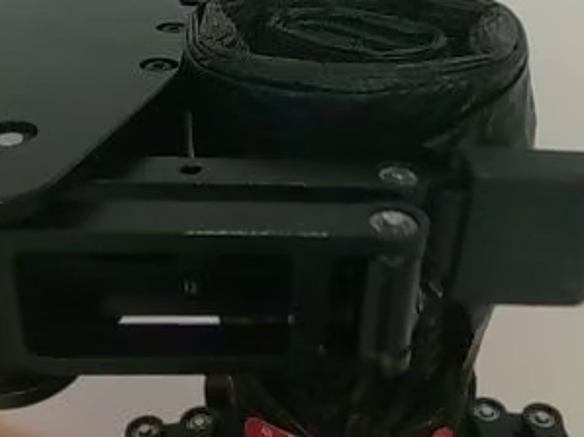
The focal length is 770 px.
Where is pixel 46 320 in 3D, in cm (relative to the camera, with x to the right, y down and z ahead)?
(-2.9, 1.2, 9.3)

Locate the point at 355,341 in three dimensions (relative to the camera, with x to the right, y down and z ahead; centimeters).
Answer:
(0.8, 1.5, 9.7)

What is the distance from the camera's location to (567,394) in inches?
10.82

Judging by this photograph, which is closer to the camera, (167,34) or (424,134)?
(424,134)

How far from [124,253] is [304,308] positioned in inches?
0.88

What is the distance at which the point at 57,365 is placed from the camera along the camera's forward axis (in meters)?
0.094

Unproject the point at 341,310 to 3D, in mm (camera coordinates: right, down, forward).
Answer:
(6, 11, 95)

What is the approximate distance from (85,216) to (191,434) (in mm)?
69

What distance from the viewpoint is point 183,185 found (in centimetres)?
9.3

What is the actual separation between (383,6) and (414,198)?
56mm

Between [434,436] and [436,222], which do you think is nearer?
[436,222]

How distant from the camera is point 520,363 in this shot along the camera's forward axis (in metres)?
0.278

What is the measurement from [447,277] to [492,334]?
18.1 centimetres

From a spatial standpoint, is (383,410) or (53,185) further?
(383,410)

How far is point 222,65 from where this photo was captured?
0.104m

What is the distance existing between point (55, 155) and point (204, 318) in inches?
1.04

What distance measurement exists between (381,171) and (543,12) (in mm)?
156

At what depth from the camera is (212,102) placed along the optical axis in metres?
0.107

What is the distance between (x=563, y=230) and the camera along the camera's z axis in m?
0.101

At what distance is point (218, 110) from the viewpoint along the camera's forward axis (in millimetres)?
106

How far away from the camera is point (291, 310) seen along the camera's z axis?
95mm
